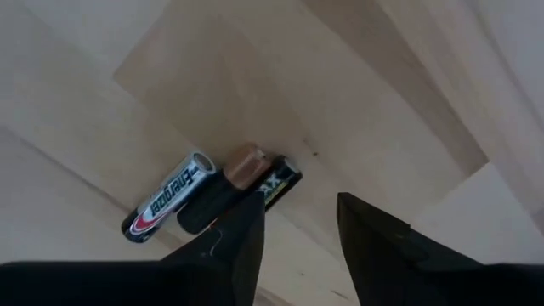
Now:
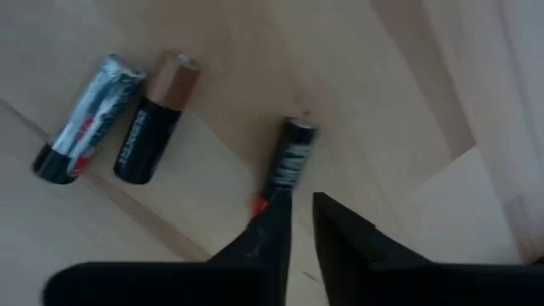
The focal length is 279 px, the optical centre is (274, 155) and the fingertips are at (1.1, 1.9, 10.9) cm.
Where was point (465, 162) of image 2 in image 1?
[481, 178]
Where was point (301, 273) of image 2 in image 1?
[329, 291]
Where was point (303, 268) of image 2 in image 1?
[332, 287]
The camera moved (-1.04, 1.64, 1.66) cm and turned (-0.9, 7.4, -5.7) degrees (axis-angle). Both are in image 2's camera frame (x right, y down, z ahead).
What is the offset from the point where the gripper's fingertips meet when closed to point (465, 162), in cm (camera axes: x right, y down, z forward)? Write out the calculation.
In image 1: (481, 178)
Lens distortion: small
With the camera's turn undone = (481, 178) rotated by (0.9, -7.4, 5.7) degrees = (427, 189)
Shift in x = 427 - 465 = -38 px
Pixels from centre = 427 - 274 = 153 px
Depth = (focal length · move right - pixels from centre · move ahead) / shift = (279 · (-1.04) - 153 · 1.66) / (-38) = (-290.16 - 253.98) / (-38) = -544.14 / (-38) = 14.3 cm
Right of the camera = (x - centre x) · depth / focal length = (465 - 274) · 14.3 / 279 = 9.8 cm
Down from the camera = (y - centre y) · depth / focal length = (162 - 155) · 14.3 / 279 = 0.4 cm
From the fingertips = (right, down, depth) - fingertips = (9.8, 0.4, 14.3) - (1.1, 1.9, 10.9) = (8.7, -1.5, 3.4) cm
If I closed now, would that point be between the fingertips? no
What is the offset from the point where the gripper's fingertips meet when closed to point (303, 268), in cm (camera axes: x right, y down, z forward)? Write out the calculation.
In image 1: (332, 287)
Lens distortion: small
With the camera's turn undone = (332, 287) rotated by (0.9, -7.4, 5.7) degrees = (282, 283)
Shift in x = 282 - 303 = -21 px
Pixels from centre = 282 - 274 = 8 px
Depth = (focal length · move right - pixels from centre · move ahead) / shift = (279 · (-1.04) - 8 · 1.66) / (-21) = (-290.16 - 13.28) / (-21) = -303.44 / (-21) = 14.4 cm
Right of the camera = (x - centre x) · depth / focal length = (303 - 274) · 14.4 / 279 = 1.5 cm
Down from the camera = (y - centre y) · depth / focal length = (268 - 155) · 14.4 / 279 = 5.8 cm
From the fingertips = (right, down, depth) - fingertips = (1.5, 5.8, 14.4) - (1.1, 1.9, 10.9) = (0.4, 3.9, 3.5) cm
If I closed now, would that point be between the fingertips? no
